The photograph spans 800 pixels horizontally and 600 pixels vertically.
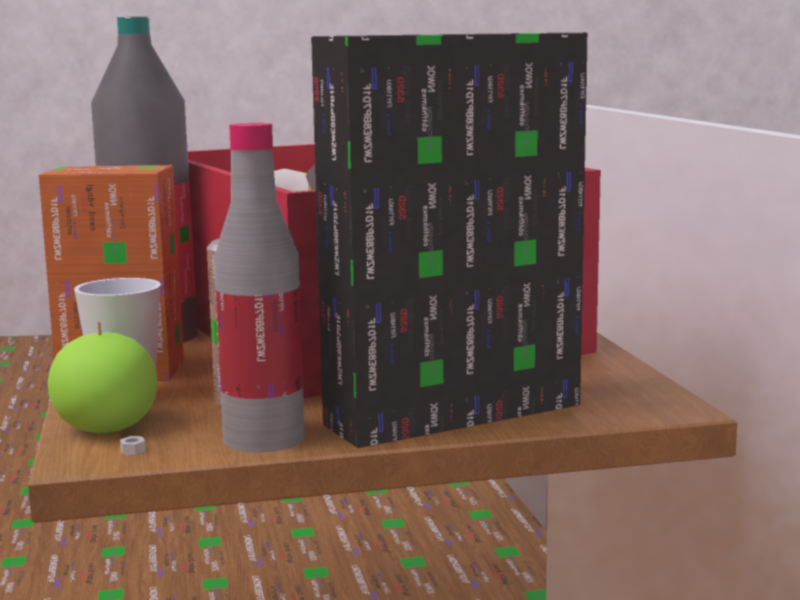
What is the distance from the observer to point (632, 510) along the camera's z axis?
1.535m

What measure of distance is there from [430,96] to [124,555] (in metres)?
1.610

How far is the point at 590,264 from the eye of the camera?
41.84 inches

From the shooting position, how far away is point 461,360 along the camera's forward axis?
2.851ft

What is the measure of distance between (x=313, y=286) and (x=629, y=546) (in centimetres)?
79.0

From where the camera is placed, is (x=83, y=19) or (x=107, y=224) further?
(x=83, y=19)

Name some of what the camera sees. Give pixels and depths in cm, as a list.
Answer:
- box (112,244): 98.9 cm
- bottle (258,305): 81.3 cm

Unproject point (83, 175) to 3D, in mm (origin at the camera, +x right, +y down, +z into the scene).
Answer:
(-265, -104, 976)

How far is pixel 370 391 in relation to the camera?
0.837m

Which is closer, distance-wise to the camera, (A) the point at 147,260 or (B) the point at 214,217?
(A) the point at 147,260

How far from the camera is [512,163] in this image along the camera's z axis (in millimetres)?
858

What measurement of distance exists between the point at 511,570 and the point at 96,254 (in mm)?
1322

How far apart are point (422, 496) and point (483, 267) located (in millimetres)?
1656

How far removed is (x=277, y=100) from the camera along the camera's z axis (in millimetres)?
3726

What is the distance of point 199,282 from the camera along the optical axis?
117.5 cm

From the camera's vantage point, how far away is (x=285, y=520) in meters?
2.347

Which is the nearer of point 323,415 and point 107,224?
point 323,415

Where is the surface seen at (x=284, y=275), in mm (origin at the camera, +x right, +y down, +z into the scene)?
(-81, -17, 817)
